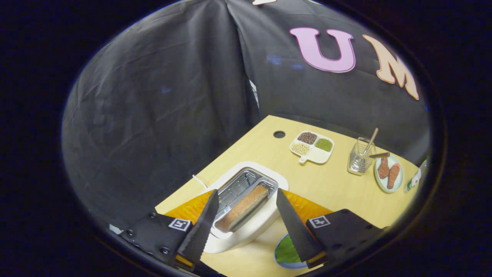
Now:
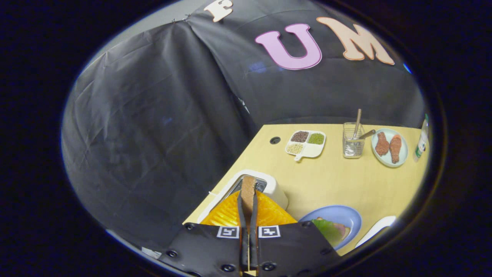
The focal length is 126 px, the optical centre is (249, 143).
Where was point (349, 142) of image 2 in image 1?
[359, 157]
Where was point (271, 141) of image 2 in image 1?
[275, 134]
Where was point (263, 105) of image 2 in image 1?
[275, 95]
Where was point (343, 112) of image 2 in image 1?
[353, 126]
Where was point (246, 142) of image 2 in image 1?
[243, 129]
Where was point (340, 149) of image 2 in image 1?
[345, 162]
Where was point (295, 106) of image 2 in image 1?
[309, 105]
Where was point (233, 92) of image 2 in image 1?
[247, 73]
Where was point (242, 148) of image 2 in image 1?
[237, 134]
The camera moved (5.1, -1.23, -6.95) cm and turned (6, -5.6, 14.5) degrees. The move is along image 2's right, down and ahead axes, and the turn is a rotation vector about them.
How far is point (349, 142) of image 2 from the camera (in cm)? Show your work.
In image 1: (359, 157)
Lens distortion: too large to triangulate
Depth ≈ 31.8 cm
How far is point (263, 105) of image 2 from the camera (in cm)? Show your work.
In image 1: (275, 95)
Lens distortion: too large to triangulate
Depth ≈ 76.0 cm
